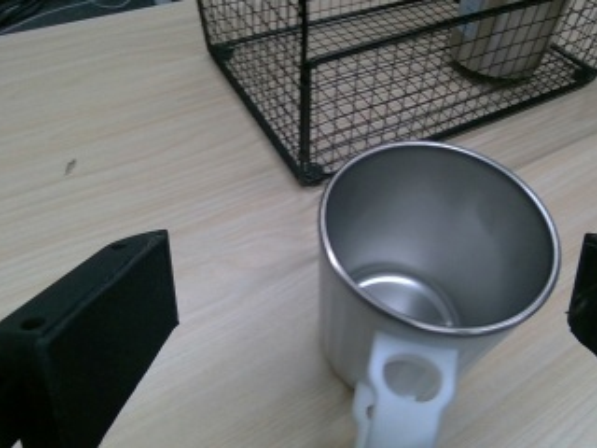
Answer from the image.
Which is farther away in this picture, the spot at <221, 355> or the spot at <250, 150>?
Answer: the spot at <250, 150>
Camera distance of the spot at <336, 413>?
Answer: I'd say 199 millimeters.
Depth estimate for the spot at <573, 167>, please.
Answer: About 298 millimeters.
